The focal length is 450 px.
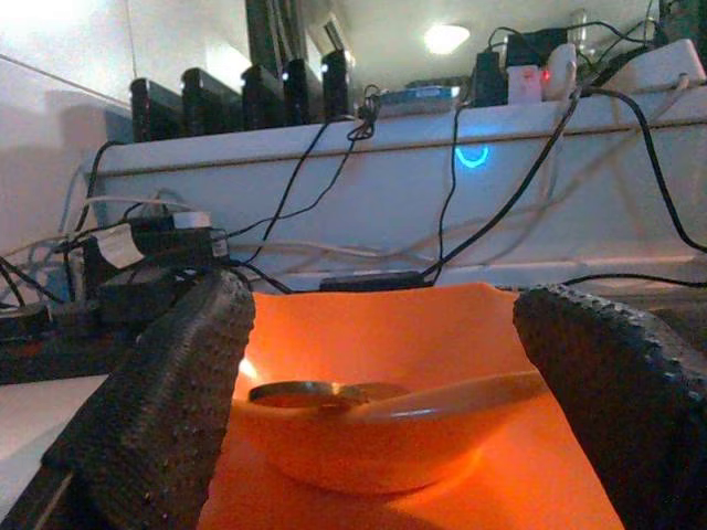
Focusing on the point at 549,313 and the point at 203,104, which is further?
the point at 203,104

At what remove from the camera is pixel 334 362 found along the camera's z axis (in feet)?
0.893

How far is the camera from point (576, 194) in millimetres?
552

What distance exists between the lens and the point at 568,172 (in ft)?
1.796

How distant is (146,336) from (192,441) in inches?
0.72

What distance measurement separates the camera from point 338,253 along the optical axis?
60.2 cm

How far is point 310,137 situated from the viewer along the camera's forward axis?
0.589 meters

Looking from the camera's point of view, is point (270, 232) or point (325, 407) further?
point (270, 232)

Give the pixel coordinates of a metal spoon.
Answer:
(322, 391)

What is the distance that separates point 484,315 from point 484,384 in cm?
15.4

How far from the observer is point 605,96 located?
0.526 metres

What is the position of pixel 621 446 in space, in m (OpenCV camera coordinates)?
(0.042, 0.029, 0.070)

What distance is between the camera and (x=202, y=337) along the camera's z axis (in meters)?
0.075

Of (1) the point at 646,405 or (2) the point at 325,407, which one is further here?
(2) the point at 325,407

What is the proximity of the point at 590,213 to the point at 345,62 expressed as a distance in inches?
15.04

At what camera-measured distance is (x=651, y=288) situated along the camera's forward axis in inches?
21.12

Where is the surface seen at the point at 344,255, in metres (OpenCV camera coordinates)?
(-0.013, -0.009, 0.602)

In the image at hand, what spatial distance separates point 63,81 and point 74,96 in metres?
0.024
